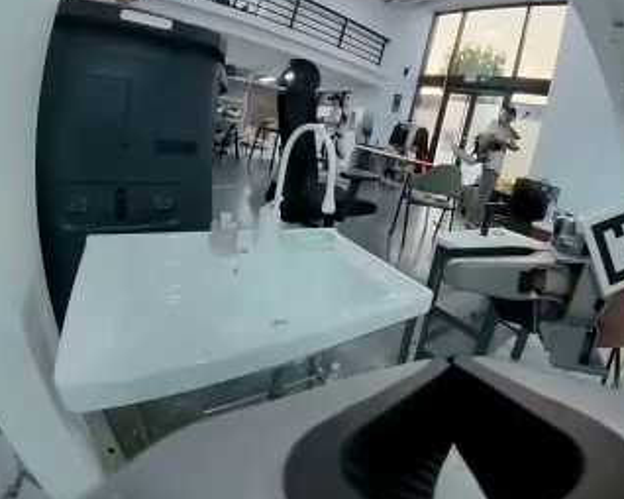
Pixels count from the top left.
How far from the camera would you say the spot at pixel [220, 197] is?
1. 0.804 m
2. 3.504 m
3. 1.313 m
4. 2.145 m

2

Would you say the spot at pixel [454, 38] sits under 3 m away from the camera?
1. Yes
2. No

2

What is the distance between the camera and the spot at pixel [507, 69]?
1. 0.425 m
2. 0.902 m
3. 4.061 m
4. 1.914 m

3

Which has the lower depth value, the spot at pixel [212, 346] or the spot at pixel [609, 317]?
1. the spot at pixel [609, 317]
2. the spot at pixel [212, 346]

1

